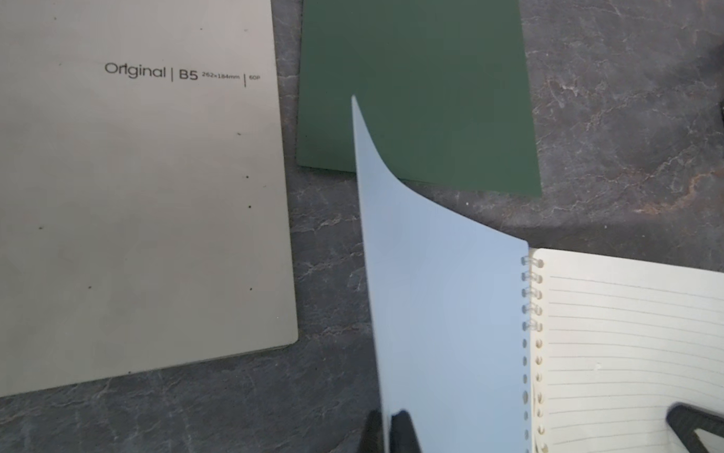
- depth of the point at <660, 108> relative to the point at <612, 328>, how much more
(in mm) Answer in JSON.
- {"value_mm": 103}
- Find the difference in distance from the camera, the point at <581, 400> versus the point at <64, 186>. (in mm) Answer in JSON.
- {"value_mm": 55}
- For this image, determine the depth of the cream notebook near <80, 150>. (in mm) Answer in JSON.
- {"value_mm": 179}
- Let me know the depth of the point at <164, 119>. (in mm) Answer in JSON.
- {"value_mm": 193}
